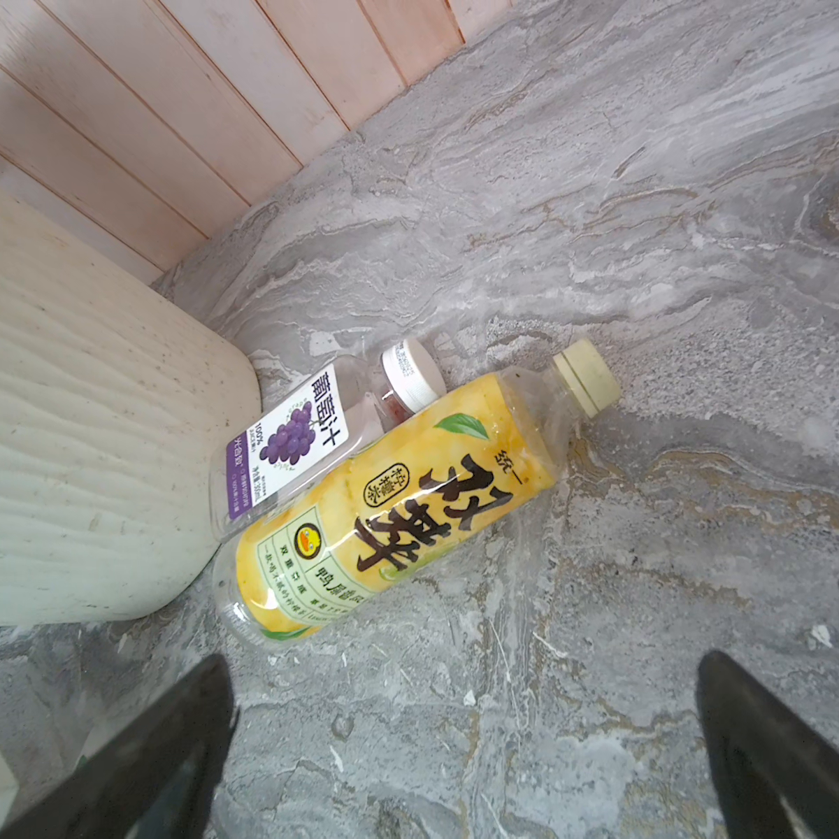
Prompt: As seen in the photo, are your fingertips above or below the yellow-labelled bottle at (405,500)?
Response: below

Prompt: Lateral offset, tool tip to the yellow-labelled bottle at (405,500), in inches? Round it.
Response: 1 left

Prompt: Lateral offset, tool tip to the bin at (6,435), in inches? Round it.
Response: 8 left

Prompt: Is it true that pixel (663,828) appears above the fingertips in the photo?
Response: no

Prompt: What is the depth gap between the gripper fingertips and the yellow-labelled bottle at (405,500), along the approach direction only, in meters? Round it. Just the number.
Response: 0.10

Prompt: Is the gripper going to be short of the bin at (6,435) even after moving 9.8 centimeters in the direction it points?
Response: yes

